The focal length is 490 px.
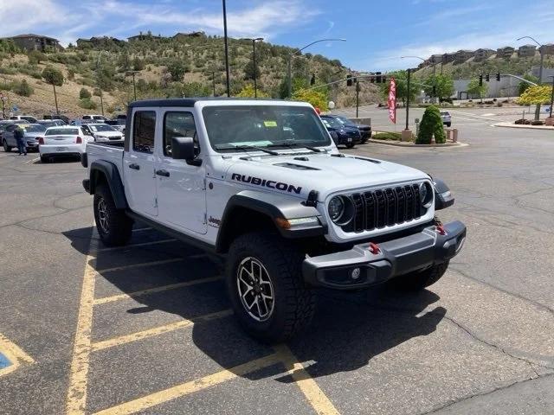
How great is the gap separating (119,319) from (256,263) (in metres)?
1.44

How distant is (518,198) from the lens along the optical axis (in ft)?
32.3

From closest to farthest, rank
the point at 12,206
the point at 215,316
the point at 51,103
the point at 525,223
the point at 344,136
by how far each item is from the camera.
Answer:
the point at 215,316 → the point at 525,223 → the point at 12,206 → the point at 344,136 → the point at 51,103

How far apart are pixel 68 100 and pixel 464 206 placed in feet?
226

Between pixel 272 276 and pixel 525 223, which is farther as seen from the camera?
pixel 525 223

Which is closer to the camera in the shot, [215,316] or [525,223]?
[215,316]

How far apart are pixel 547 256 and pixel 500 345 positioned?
2752 millimetres

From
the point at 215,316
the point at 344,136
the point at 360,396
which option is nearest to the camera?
the point at 360,396

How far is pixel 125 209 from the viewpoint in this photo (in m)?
6.11

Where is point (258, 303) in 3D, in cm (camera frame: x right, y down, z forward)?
(-15, 76, 386)

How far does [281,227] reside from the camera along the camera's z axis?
3.38 meters

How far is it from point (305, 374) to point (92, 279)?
301cm

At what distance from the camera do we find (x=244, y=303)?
13.0 feet

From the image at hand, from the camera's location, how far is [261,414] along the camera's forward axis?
115 inches

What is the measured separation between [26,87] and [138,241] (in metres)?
65.5

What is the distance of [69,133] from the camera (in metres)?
20.7

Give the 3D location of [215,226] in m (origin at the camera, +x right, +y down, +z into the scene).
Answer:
(-0.54, 0.17, 4.36)

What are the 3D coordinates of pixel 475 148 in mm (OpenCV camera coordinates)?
(9352, -2791, 23125)

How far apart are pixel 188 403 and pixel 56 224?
6098mm

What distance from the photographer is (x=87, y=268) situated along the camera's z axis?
228 inches

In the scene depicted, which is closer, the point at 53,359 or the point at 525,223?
the point at 53,359

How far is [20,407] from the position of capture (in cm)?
304

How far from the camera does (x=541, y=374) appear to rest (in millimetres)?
3303
